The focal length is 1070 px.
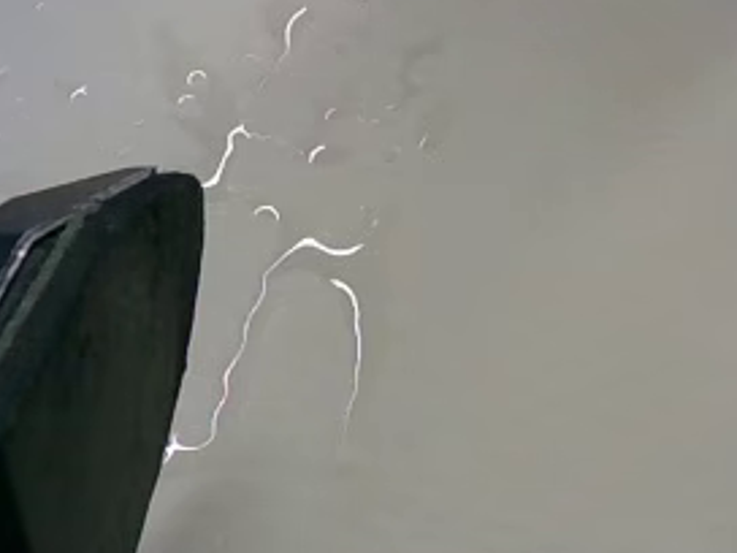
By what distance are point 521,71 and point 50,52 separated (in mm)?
88

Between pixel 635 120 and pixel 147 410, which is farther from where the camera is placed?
pixel 635 120

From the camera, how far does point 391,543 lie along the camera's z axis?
0.509ft

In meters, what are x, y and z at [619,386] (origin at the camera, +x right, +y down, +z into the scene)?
(0.042, 0.018, 0.175)

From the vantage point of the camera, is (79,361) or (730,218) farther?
(730,218)

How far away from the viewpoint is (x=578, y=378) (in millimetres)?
175

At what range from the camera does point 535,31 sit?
0.22 m

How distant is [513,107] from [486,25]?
2.2 cm

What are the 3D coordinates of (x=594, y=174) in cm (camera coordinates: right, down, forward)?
(4.3, -1.9, 20.0)

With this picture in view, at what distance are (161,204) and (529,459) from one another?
0.09 m

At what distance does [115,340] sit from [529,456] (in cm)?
9.8

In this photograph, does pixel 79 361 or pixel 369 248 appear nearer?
pixel 79 361

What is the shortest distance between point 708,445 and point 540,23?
0.10m

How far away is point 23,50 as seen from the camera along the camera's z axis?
0.20 metres

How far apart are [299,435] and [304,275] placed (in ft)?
0.10

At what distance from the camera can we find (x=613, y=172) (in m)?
0.20

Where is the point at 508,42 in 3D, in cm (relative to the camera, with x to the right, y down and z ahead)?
(2.9, -4.8, 21.5)

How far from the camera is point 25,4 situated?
0.20 metres

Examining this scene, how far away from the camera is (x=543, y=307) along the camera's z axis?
182 millimetres

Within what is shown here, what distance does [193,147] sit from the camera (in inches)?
7.46

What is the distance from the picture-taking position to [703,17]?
23.0 cm
